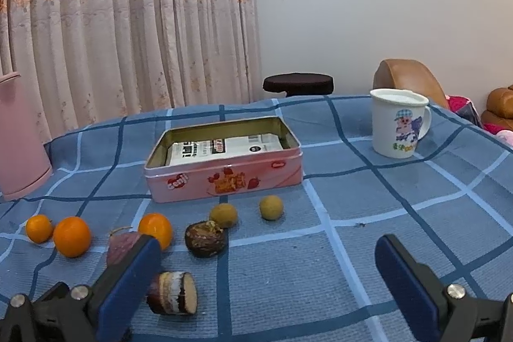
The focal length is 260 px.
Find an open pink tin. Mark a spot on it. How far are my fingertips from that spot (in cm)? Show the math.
Where the fingertips would meet: at (268, 235), depth ≈ 12.9 cm
Open pink tin: at (224, 166), depth ≈ 30.3 cm
Ahead = object depth − fingertip depth = 30.3 − 12.9 = 17.4 cm
Right of the fingertips ≈ -5.1 cm
Down from the fingertips ≈ -3.3 cm
Total distance = √(ahead² + right² + down²) = √(17.4² + (-5.1)² + (-3.3)²) = 18.4 cm
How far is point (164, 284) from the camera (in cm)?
15.9
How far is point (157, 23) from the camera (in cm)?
131.4
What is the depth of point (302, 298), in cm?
18.0
